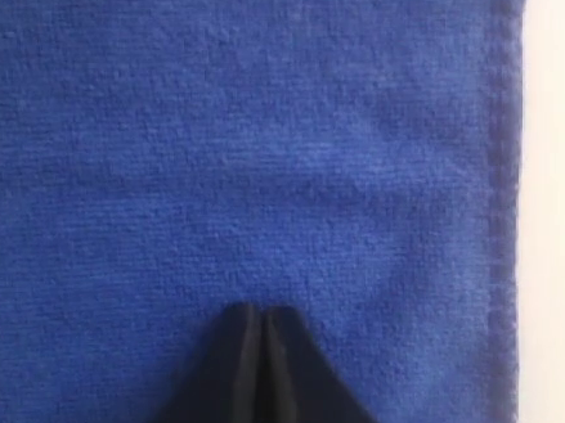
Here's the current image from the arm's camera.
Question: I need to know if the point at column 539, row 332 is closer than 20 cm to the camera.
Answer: yes

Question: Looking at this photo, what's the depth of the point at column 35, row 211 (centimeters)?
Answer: ~10.8 cm

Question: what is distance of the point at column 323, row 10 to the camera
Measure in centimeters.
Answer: ~10.9 cm

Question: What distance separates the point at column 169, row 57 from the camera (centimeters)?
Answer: ~10.7 cm

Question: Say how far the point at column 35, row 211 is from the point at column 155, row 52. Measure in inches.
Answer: ~1.3 in

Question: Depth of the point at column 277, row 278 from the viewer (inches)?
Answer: ~4.5 in

